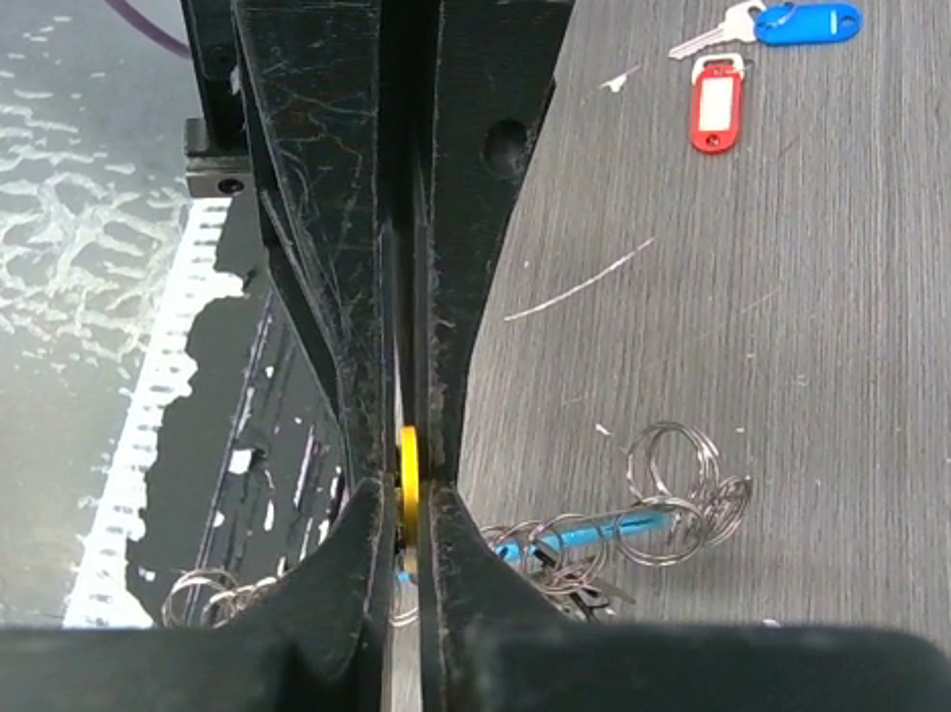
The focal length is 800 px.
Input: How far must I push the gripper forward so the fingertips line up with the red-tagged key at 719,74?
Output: 29.7cm
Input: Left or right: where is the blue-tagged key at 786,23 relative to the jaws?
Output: right
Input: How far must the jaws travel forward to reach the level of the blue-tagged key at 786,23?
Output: 31.9cm
